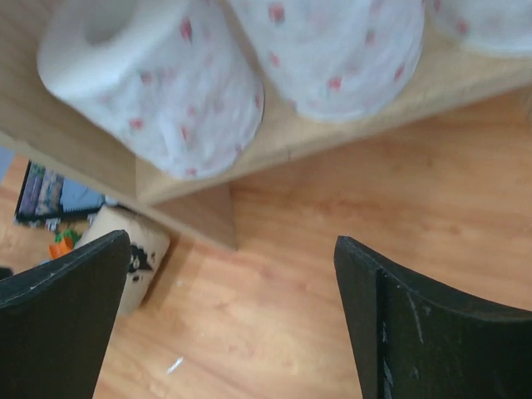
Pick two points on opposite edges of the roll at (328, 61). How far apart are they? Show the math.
Physical size ~ 10.0 cm
Edge pixels: (260, 61), (417, 61)
Apparent size = 417 - 260 = 157 px
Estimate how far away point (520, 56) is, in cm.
21.6
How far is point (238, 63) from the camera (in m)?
0.234
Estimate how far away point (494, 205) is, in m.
0.386
